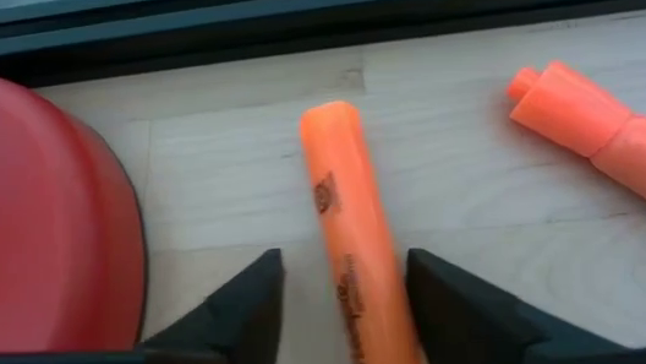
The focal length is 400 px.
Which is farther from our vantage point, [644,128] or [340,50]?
[340,50]

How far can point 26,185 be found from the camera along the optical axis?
4.24 inches

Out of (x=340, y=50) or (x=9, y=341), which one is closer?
(x=9, y=341)

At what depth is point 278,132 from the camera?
0.434 feet

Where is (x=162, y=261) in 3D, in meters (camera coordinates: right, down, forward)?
(-0.051, 0.025, 0.122)

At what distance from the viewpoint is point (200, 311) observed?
2.72 inches

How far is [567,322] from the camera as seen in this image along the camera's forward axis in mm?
66

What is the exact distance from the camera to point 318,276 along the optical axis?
11.7cm

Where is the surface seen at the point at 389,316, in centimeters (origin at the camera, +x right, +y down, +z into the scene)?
(1.6, 3.2, 9.3)

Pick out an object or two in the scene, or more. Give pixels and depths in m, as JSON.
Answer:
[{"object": "orange marker", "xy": [352, 265], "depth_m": 0.097}]

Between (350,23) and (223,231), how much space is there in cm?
7.9

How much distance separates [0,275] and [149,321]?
0.04 meters

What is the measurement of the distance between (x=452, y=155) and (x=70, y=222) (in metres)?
0.11

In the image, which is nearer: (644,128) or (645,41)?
(644,128)

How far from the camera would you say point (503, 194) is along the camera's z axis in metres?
0.12

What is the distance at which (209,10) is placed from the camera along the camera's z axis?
0.423ft

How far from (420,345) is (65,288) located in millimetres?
91

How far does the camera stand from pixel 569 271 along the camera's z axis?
110mm
